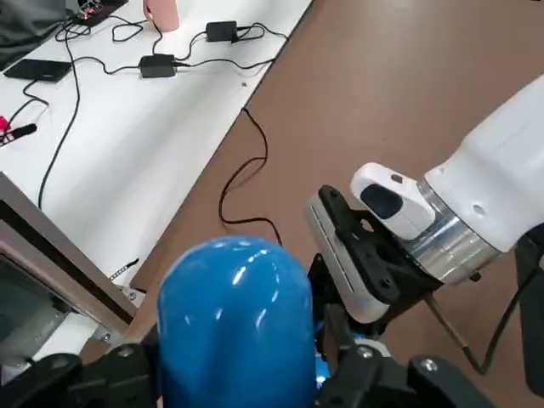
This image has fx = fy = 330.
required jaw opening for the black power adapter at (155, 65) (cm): 9
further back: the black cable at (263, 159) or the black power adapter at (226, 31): black power adapter
